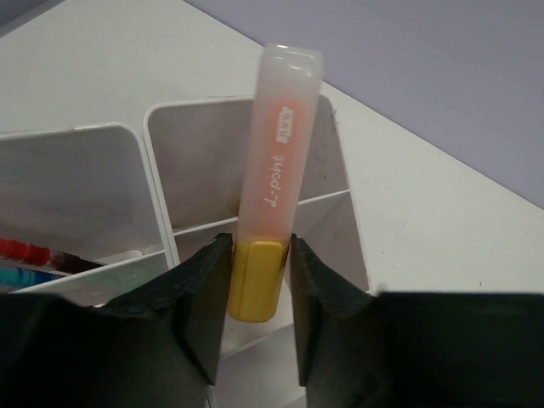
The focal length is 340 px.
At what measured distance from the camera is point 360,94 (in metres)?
0.380

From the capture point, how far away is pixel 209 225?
5.55 inches

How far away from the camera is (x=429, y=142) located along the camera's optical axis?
390 mm

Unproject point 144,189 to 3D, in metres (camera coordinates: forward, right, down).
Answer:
(0.134, -0.051, -0.007)

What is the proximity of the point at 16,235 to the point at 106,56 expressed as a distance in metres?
0.229

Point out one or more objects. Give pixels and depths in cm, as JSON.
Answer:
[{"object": "blue pen", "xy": [17, 275], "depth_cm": 13.8}, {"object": "orange marker", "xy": [276, 136], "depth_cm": 12.1}, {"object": "red pen", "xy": [25, 252], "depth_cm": 14.6}, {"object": "white containers", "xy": [161, 144], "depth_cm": 14.7}]

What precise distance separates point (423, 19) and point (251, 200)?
10.96 inches

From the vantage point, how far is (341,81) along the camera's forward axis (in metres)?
0.376

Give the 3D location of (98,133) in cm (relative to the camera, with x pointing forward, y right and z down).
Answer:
(12.3, -6.4, -2.7)

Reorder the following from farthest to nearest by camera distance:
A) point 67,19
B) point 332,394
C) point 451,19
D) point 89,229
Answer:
point 67,19
point 451,19
point 89,229
point 332,394

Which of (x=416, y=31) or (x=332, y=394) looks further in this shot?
(x=416, y=31)

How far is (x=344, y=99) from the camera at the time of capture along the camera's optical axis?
1.250ft

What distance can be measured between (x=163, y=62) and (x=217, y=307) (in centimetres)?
28.6

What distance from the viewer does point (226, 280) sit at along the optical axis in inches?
5.43

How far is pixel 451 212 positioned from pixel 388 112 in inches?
5.15

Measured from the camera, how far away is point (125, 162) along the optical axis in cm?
13.8

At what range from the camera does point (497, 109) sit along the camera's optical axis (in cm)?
33.2

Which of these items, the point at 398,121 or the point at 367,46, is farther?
the point at 398,121
